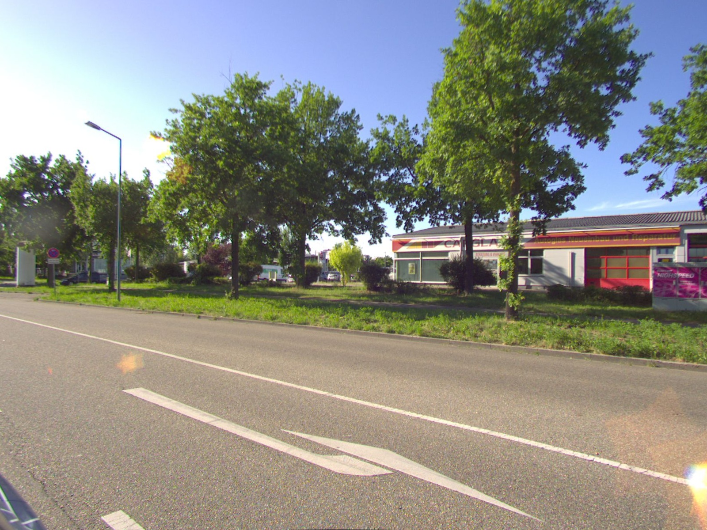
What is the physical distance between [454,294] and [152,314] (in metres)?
14.3

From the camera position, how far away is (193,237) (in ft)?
74.3

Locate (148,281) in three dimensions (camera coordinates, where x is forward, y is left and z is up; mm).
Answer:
(43410, 20368, -1611)

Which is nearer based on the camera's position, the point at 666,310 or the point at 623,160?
the point at 666,310

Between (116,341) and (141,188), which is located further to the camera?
(141,188)

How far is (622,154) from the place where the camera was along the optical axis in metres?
17.6

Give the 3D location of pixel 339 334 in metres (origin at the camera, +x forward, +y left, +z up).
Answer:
(12.47, 0.42, -1.91)

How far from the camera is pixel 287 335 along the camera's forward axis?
467 inches

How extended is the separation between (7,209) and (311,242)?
2698 cm

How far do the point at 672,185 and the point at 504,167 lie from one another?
10.0 meters

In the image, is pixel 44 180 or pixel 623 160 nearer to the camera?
pixel 623 160

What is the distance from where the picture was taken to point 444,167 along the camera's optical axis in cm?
1284

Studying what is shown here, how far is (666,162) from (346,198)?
15817 millimetres

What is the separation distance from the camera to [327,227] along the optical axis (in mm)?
30916

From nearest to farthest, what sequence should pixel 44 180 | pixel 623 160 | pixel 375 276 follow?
pixel 623 160 → pixel 375 276 → pixel 44 180

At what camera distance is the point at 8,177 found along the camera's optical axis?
32.5m

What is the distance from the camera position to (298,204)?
1830 centimetres

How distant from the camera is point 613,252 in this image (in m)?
27.9

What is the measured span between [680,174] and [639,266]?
47.4 feet

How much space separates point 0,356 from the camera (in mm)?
7782

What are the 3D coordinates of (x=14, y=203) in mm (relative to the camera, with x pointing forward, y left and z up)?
(30489, 23843, 4203)

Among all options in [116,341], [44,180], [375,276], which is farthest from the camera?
[44,180]

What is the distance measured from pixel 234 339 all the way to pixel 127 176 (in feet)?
67.4
